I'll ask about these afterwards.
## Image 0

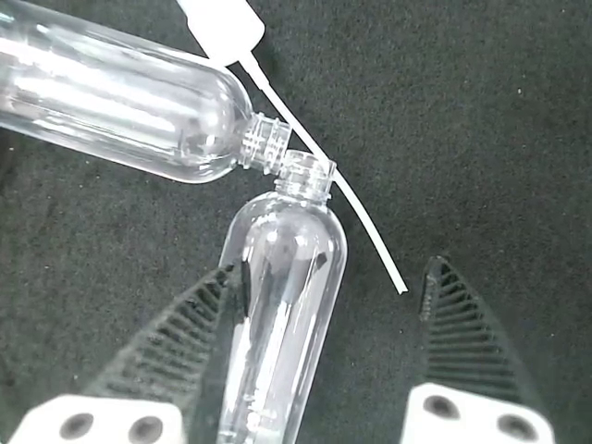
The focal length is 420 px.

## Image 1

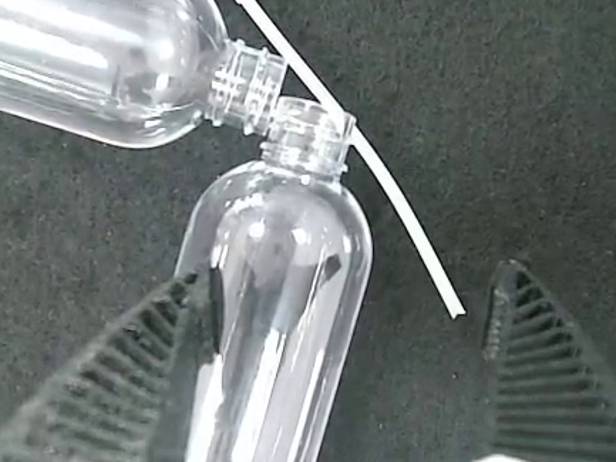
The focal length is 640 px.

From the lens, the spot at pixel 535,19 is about 17.5 cm away.
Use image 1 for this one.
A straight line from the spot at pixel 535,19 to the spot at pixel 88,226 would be 13.2 cm long.
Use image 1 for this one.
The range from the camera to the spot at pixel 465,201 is 17.5 cm.
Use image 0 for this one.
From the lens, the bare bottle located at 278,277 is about 12.6 cm away.
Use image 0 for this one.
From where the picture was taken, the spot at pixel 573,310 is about 17.4 cm away.
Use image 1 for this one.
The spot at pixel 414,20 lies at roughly 17.3 cm from the camera.
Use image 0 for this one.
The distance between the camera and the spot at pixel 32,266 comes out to 16.8 cm.
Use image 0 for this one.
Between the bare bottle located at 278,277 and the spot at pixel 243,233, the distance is 1.9 cm.
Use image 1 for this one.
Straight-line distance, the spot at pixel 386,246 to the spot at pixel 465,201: 2.5 cm.
